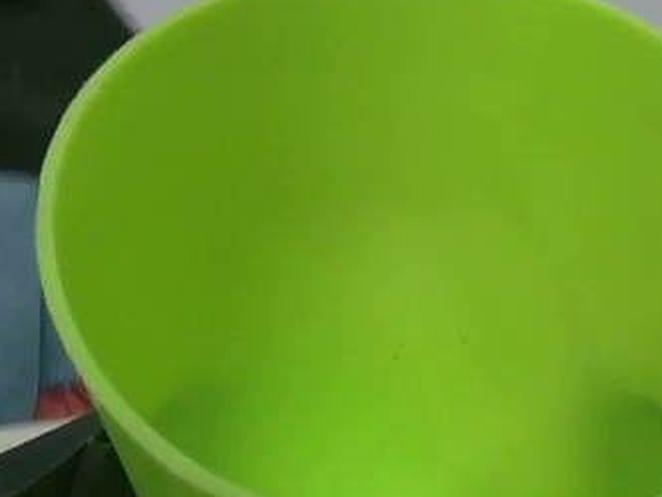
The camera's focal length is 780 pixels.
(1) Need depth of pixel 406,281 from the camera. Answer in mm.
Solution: 138 mm
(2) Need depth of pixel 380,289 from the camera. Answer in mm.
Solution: 138 mm
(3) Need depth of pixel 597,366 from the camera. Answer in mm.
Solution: 120 mm
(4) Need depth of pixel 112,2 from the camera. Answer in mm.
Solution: 177 mm
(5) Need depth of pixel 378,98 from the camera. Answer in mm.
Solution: 121 mm
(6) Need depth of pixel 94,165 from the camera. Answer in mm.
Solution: 91 mm
